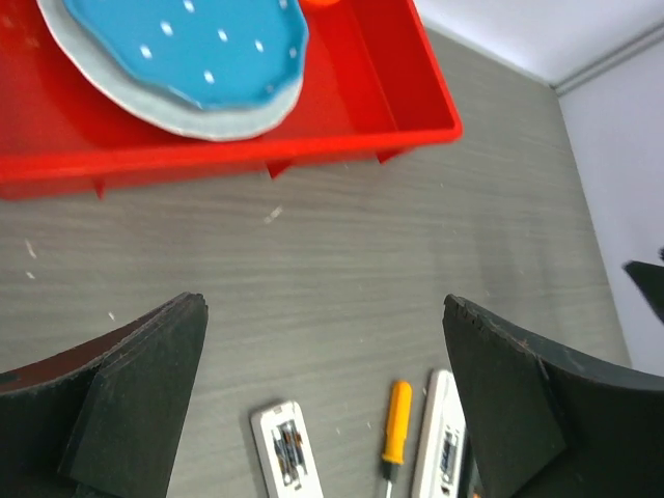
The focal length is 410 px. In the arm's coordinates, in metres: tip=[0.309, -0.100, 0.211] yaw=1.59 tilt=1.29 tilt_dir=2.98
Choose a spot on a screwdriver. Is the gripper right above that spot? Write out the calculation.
Screwdriver: at (402, 391)
Going straight down, the gripper lands at: (183, 352)
Offset right in the image ≈ 0.207 m
Offset up in the image ≈ -0.024 m
Image right, in the arm's axes = (cos(yaw), sin(yaw)) = (cos(1.59), sin(1.59)) = (-0.019, 1.000)
Image up, in the arm's axes = (-sin(yaw), cos(yaw)) = (-1.000, -0.019)
Move = offset right · image right + offset up · image up = 0.207 · (-0.019, 1.000) + (-0.024) · (-1.000, -0.019) = (0.020, 0.207) m
Target = tip + move = (0.309, -0.100) + (0.020, 0.207) = (0.329, 0.107) m
Distance to move = √(0.020² + 0.207²) = 0.208 m
Lined up (within 0.02 m)? 0.208 ≥ 0.02, so no
